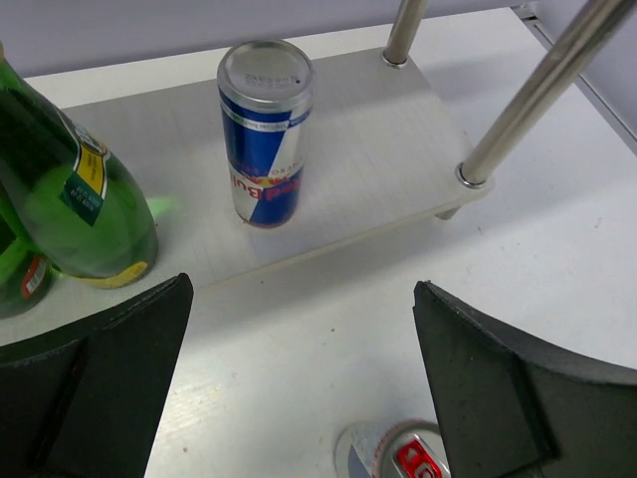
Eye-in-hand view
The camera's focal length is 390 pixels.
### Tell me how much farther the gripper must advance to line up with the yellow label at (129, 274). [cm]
Still 6.4cm.

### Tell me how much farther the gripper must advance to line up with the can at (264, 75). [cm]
Still 11.0cm.

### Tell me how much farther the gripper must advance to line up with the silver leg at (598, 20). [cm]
Still 15.3cm.

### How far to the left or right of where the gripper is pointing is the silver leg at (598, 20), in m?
Maybe 0.161m right.

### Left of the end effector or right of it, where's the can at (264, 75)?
Left, I think.

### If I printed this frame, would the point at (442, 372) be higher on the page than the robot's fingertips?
No.

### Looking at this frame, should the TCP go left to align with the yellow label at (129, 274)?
Yes

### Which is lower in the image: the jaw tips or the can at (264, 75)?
In the image, the jaw tips appear lower than the can at (264, 75).

